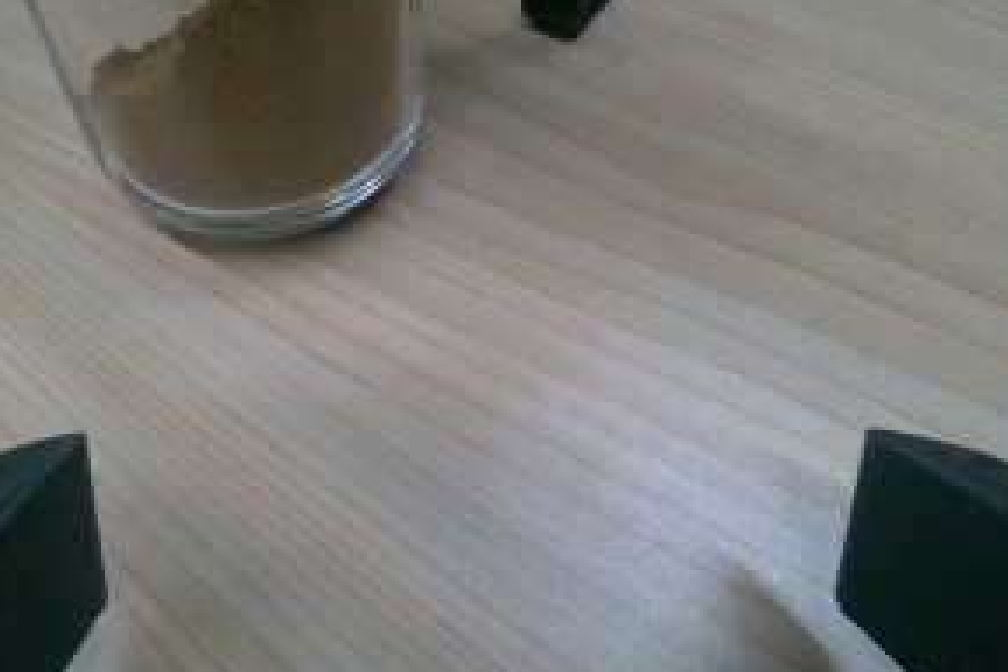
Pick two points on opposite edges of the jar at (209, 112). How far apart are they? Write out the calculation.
Actual size ≈ 7.1 cm
Opposite edges: (75, 112), (421, 112)
Size in pixels = 421 − 75 = 346 px
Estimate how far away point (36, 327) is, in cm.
15.4
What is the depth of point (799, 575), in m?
0.126
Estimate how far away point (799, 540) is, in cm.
12.9
